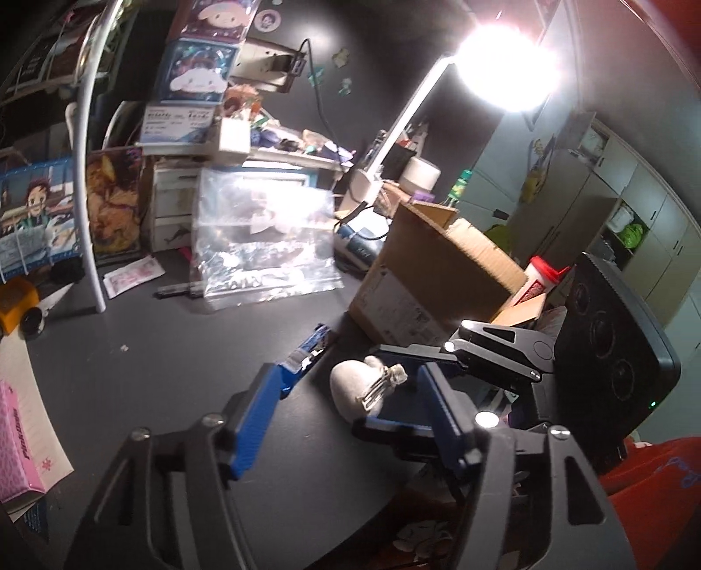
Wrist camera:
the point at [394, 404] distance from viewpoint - 11.8 inches
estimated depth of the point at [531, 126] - 46.2 inches
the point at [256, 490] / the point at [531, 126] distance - 80.3 inches
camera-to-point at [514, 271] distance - 14.0 inches
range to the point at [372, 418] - 4.8 inches
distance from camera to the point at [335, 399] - 5.0 inches
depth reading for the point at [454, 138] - 23.7 inches
